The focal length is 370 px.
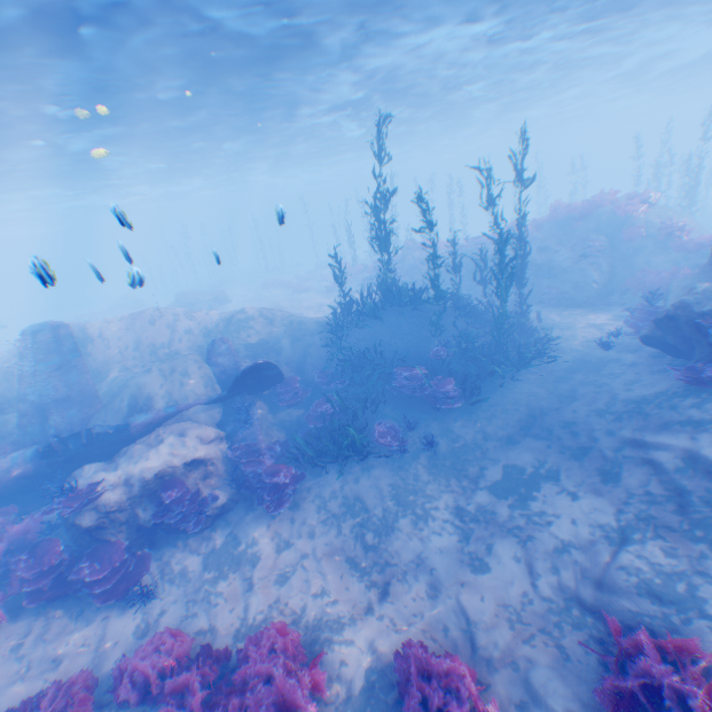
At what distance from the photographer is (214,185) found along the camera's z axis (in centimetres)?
5199

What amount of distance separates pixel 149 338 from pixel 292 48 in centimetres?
1398

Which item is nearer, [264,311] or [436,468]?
[436,468]

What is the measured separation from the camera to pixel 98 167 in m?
29.9

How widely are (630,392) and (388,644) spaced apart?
325 inches

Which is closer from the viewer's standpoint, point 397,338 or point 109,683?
point 109,683

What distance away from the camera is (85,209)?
171ft

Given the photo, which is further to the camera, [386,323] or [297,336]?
[297,336]

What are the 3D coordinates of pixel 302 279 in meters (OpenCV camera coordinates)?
(-5.80, -8.28, 39.76)

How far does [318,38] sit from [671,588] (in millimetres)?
20203

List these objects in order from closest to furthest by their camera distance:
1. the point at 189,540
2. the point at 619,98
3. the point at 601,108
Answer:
the point at 189,540
the point at 619,98
the point at 601,108

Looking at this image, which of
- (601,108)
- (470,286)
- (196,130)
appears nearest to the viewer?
(470,286)

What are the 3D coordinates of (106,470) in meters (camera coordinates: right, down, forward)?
(-7.10, 3.27, 10.37)

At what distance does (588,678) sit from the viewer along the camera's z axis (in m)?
5.23

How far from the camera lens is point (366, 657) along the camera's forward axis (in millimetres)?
6485

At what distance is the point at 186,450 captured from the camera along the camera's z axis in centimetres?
1058

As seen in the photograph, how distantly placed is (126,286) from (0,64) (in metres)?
69.8

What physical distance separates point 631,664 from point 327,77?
24443 millimetres

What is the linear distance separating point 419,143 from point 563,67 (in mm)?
24924

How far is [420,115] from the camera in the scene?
3227 cm

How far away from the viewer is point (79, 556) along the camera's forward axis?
30.7 feet

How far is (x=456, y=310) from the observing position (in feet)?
47.4

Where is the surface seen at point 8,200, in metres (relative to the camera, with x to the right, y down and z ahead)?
(-34.03, -15.26, 36.01)
